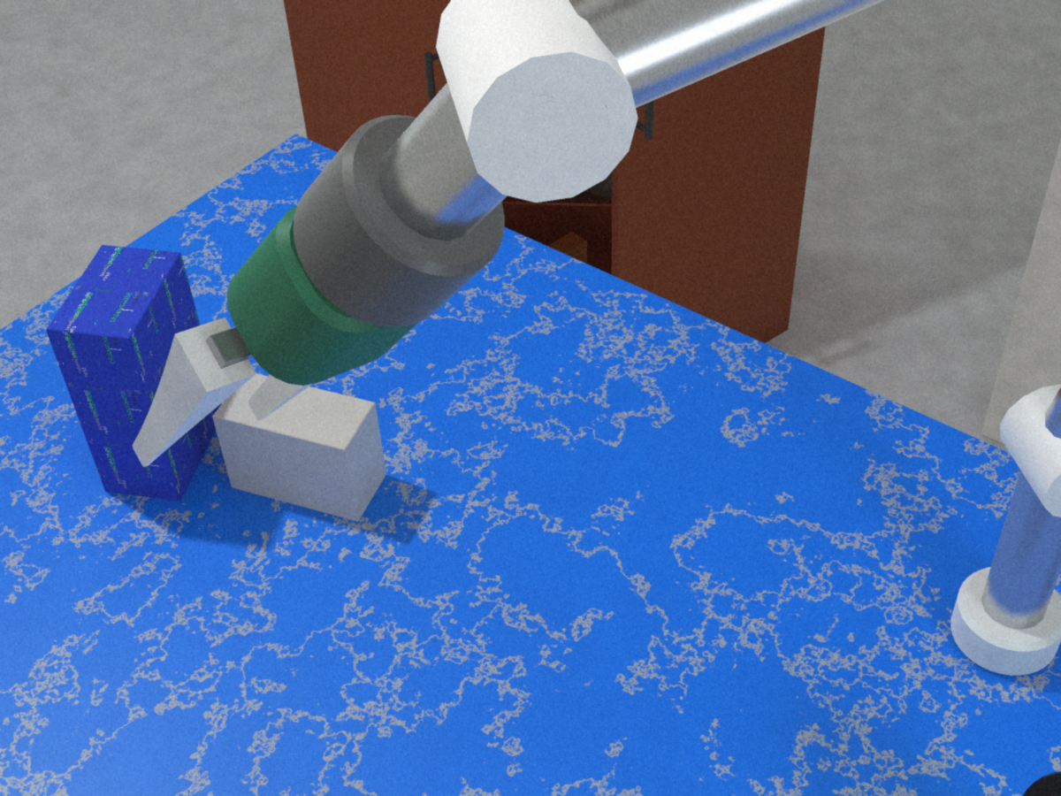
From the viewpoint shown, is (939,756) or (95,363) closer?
(939,756)

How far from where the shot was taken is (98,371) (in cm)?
99.7

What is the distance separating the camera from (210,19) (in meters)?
3.432

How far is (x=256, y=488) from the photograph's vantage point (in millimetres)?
1082

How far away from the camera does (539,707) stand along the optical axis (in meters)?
0.941

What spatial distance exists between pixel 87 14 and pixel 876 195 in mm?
1975

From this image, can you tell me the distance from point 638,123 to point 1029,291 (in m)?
0.657

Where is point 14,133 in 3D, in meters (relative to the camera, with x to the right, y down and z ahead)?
(-1.137, -0.582, 3.101)

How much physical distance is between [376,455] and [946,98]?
7.728 feet

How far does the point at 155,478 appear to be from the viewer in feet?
3.511

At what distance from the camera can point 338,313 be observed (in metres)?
0.526

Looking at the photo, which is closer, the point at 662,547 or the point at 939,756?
the point at 939,756

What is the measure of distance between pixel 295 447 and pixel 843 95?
2347 mm

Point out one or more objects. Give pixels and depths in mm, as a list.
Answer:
- box [304, 449]: 1026 mm

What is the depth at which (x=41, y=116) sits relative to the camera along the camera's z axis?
3149 mm

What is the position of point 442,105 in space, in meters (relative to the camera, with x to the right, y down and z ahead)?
(-0.029, -0.097, 0.466)

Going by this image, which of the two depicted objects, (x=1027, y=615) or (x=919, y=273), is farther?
(x=919, y=273)

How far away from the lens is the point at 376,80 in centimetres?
209.7
